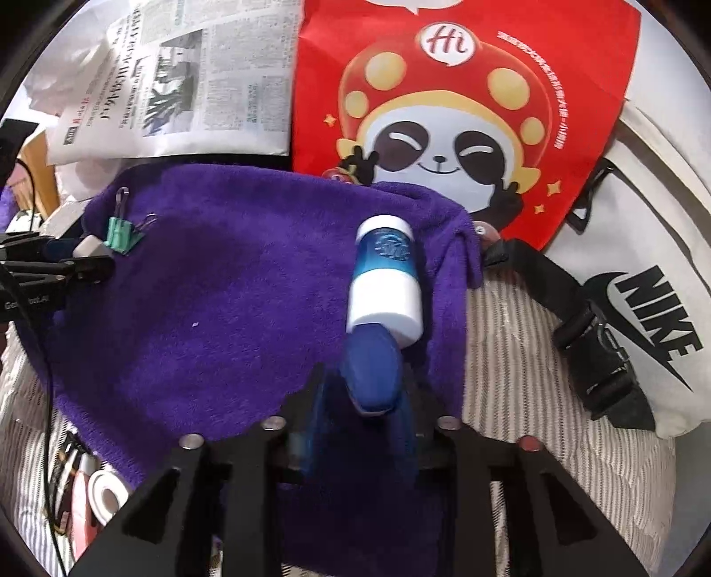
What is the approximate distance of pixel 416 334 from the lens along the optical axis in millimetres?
124

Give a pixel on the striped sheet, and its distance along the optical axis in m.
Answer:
(524,377), 0.149 m

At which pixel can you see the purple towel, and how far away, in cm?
(213, 311), 14.4 cm

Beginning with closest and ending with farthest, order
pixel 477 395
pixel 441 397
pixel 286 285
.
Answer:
pixel 441 397
pixel 477 395
pixel 286 285

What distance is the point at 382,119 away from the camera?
15.4cm

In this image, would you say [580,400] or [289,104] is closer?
[580,400]

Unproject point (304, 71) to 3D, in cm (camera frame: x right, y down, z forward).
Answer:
(-4.0, -16.4, 14.1)

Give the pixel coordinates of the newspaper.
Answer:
(186, 80)

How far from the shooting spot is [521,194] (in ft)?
0.545

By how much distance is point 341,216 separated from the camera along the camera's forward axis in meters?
0.189

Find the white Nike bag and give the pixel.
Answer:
[644,275]

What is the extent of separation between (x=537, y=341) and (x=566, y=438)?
75 mm

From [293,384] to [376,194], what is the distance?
135 mm

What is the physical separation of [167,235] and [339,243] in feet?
0.468

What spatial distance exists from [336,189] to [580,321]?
0.198 meters

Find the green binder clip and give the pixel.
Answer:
(118, 234)

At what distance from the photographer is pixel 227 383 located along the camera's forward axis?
0.396 feet

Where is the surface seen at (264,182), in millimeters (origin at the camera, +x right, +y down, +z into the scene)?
(-75, -92, 189)

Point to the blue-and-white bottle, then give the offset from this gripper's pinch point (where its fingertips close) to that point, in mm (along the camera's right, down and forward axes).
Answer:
(385, 280), offset (11, -46, 0)

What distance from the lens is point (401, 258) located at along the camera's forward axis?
0.141m

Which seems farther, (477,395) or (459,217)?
(459,217)

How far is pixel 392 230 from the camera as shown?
6.09 inches

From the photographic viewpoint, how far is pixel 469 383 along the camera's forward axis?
0.144 meters
